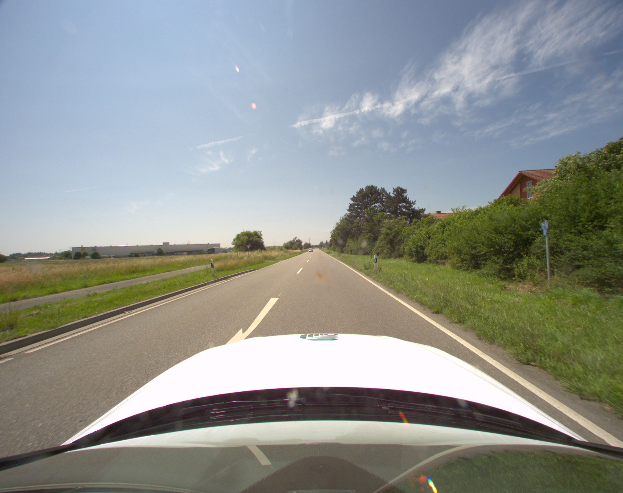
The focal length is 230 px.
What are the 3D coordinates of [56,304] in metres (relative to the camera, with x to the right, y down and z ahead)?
(-8.28, 1.85, 7.43)

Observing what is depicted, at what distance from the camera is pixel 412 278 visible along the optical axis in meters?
10.6

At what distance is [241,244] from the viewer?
1927 inches

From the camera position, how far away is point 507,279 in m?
8.83

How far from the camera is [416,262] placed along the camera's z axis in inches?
665

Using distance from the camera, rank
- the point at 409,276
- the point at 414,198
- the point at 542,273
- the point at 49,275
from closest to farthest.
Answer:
the point at 542,273 → the point at 409,276 → the point at 49,275 → the point at 414,198

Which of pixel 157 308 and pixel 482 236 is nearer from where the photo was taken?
pixel 157 308

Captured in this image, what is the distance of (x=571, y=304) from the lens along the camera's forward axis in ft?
17.4

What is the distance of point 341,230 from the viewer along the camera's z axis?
63.7 meters

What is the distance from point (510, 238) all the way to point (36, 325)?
14.2 metres

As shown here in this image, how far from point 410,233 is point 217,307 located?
1763 centimetres

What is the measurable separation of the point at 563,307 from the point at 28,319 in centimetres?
1185

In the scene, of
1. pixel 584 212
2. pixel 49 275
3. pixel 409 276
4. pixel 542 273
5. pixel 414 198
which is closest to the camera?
pixel 584 212

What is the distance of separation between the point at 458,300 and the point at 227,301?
626 centimetres

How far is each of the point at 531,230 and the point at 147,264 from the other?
83.2ft

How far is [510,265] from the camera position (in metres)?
8.75

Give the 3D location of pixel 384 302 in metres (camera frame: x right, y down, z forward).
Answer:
(1.89, 1.57, 6.45)

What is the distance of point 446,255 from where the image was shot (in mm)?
14978

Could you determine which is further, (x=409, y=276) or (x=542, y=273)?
(x=409, y=276)

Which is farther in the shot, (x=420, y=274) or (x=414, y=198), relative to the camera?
(x=414, y=198)

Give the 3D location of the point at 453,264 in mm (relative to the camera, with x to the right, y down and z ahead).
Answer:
(7820, 1104, 13224)

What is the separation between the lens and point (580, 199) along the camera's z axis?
6886 mm

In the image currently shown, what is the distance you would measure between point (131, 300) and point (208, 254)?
105ft
